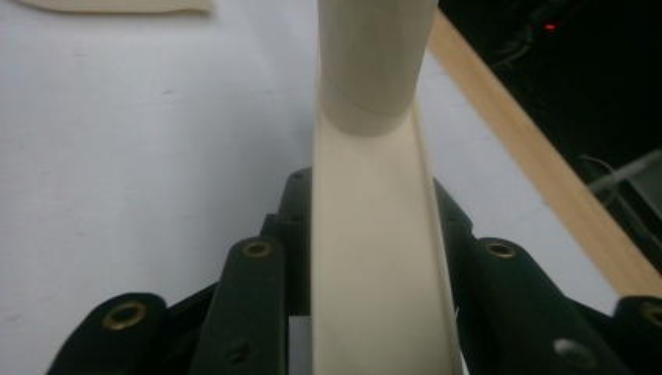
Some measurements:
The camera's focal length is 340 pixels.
The real-world distance between the spot at (597,133) and the spot at (283,207) is approximately 62.9 in.
The segment joining the spot at (478,75) and the spot at (558,75) has a length of 57.6 in.
When the spot at (283,207) and the spot at (597,133) are compared by distance to the camera, the closer is the spot at (283,207).
The range offset of the spot at (558,75) beyond the spot at (478,75) is 44.7 in.
